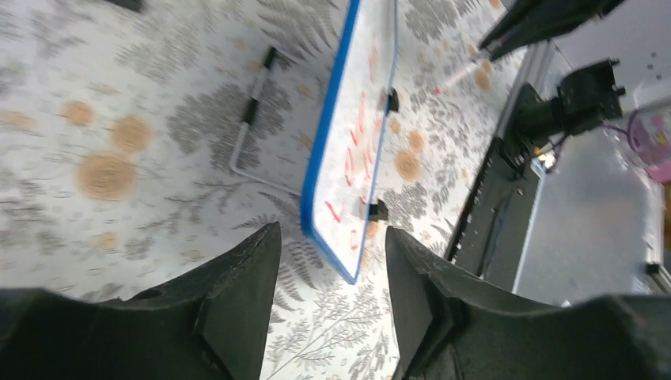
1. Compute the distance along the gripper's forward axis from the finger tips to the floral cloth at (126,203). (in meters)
0.087 m
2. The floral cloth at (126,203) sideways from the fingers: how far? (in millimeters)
left 168 mm
